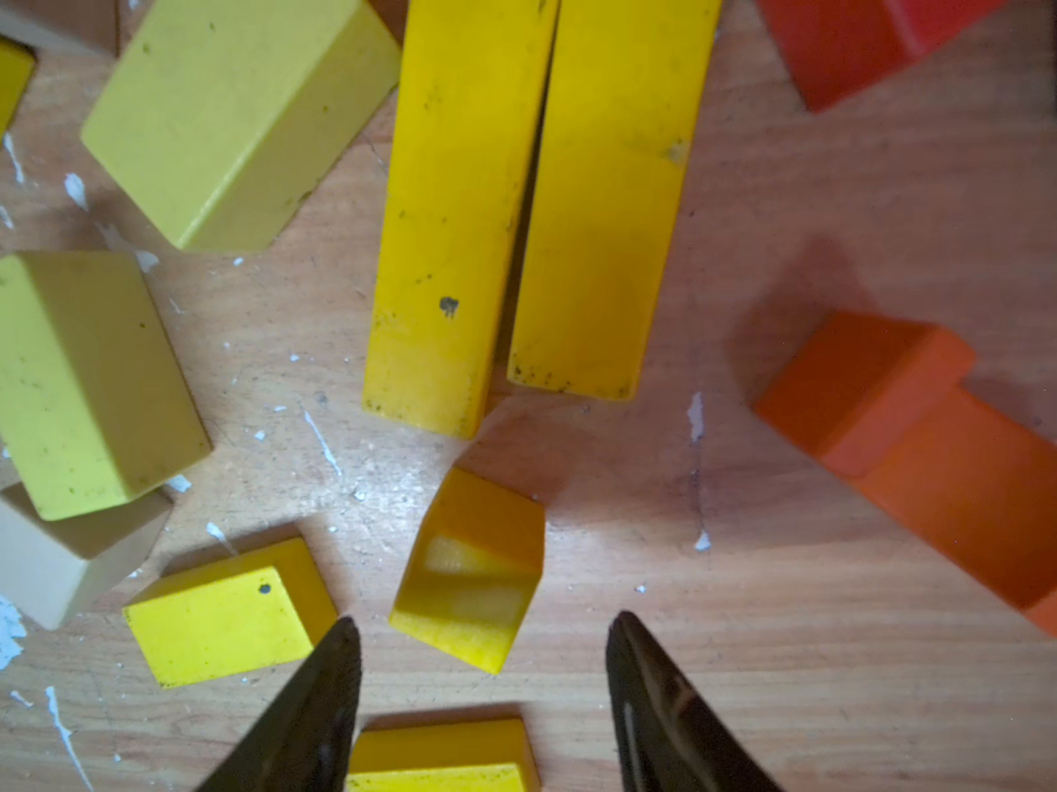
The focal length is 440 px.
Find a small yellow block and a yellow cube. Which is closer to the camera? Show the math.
Small yellow block: pixel (240, 614), depth ~ 13.3 cm
Yellow cube: pixel (244, 92), depth ~ 8.5 cm
Depths: 8.5 < 13.3
Closer to the camera: yellow cube
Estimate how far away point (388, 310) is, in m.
0.106
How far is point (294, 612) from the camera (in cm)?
13.0
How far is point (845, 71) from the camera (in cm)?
8.1
